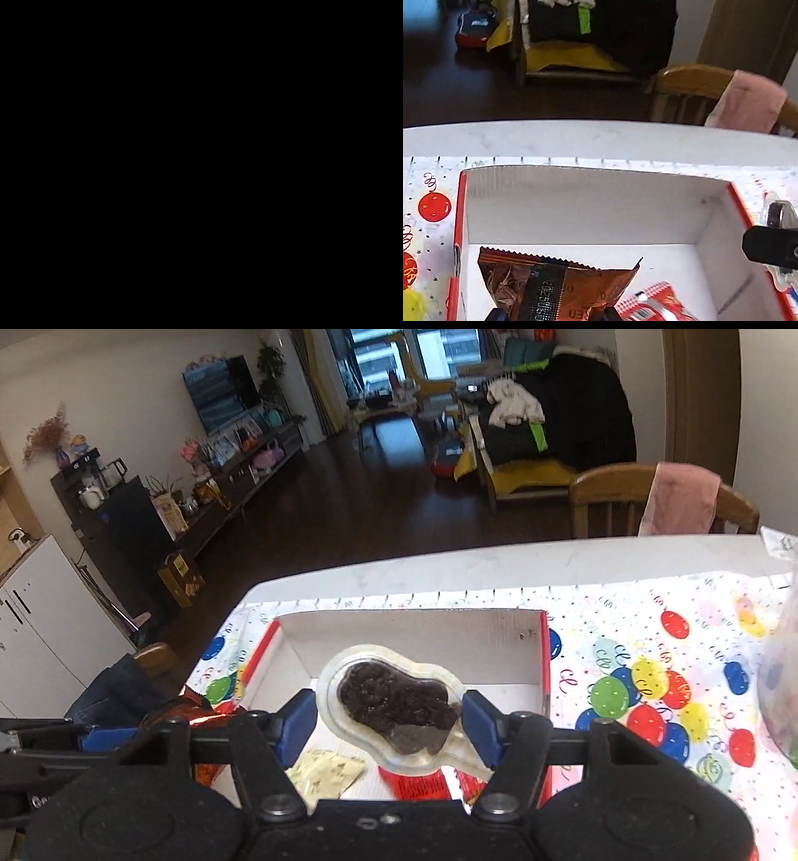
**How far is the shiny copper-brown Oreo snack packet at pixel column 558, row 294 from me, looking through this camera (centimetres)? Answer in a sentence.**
The range from the camera to the shiny copper-brown Oreo snack packet at pixel column 558, row 294 is 13.5 cm.

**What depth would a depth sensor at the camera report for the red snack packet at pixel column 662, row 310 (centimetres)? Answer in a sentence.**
The distance between the lens and the red snack packet at pixel column 662, row 310 is 34.3 cm.

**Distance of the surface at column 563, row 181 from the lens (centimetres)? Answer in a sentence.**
Along the camera's viewing axis, the surface at column 563, row 181 is 36.1 cm out.

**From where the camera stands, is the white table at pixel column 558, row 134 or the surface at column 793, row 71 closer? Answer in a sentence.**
The nearer to the camera, of the white table at pixel column 558, row 134 and the surface at column 793, row 71, is the white table at pixel column 558, row 134.

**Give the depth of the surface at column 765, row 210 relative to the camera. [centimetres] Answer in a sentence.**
Seen from the camera, the surface at column 765, row 210 lies at a depth of 54.7 cm.

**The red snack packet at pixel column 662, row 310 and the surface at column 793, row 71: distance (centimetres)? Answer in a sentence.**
The straight-line distance between the red snack packet at pixel column 662, row 310 and the surface at column 793, row 71 is 121.0 cm.

